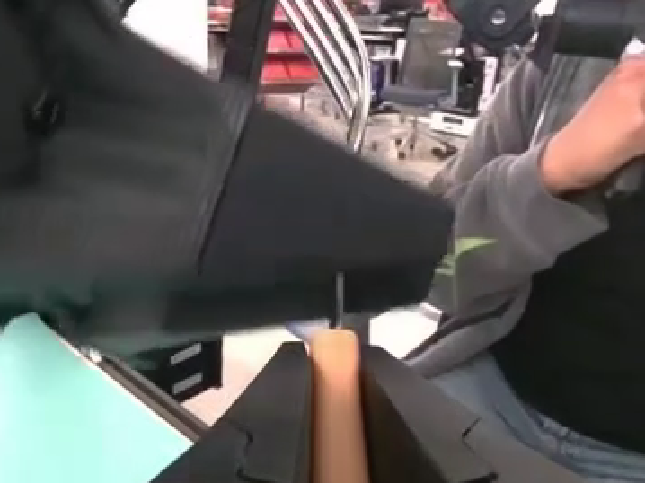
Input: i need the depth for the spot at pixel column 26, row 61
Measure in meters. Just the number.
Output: 0.083
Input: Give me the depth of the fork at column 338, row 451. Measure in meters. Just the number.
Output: 0.085
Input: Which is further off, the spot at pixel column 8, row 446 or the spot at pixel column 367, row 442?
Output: spot at pixel column 8, row 446
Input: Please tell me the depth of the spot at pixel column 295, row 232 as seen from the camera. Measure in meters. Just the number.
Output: 0.087
